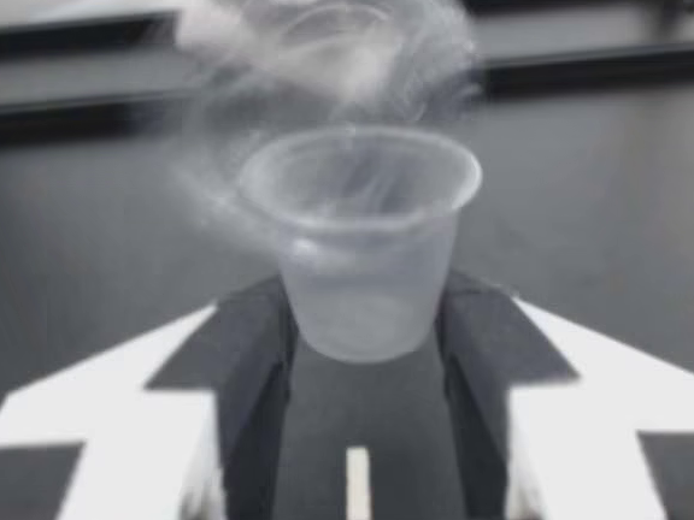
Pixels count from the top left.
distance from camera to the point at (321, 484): 0.341 metres
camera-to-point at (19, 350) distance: 0.431 metres
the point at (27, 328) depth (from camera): 0.445 metres
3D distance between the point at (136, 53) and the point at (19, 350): 0.370 metres
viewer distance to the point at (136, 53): 0.713 metres
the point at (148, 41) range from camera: 0.730 metres
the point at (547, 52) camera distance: 0.624 metres
